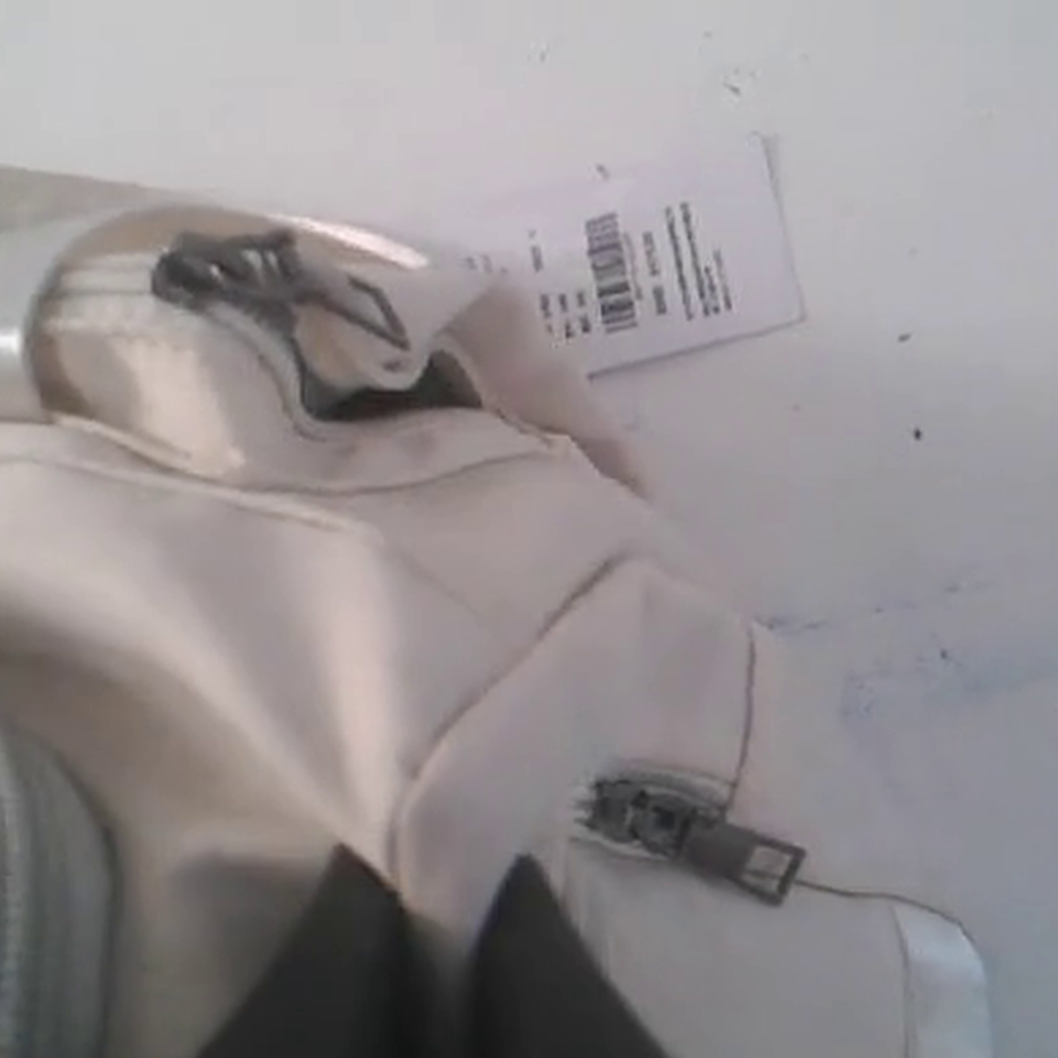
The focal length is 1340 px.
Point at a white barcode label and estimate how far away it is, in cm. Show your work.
Location: (645, 259)
Edges: (602, 178), (656, 358)
Apparent size = sqrt((656 - 602)**2 + (358 - 178)**2) = 188 px
True size ~ 4.8 cm
Distance = focal length * true size / apparent size = 1340 * 4.8 / 188 = 34.2 cm
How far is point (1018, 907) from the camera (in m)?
0.278
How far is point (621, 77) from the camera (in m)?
0.332
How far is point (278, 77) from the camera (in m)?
0.364
